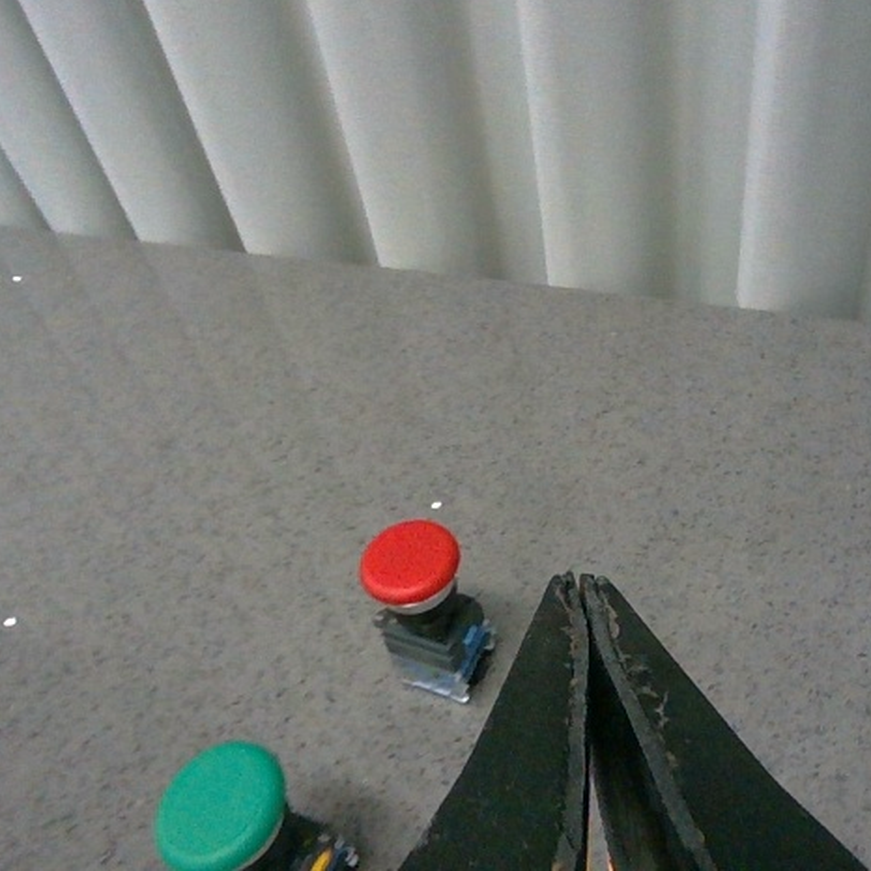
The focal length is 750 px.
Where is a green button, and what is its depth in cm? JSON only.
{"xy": [219, 813], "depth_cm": 20.9}
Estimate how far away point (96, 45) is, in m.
0.613
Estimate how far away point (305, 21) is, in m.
0.545
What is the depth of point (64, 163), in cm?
73.4
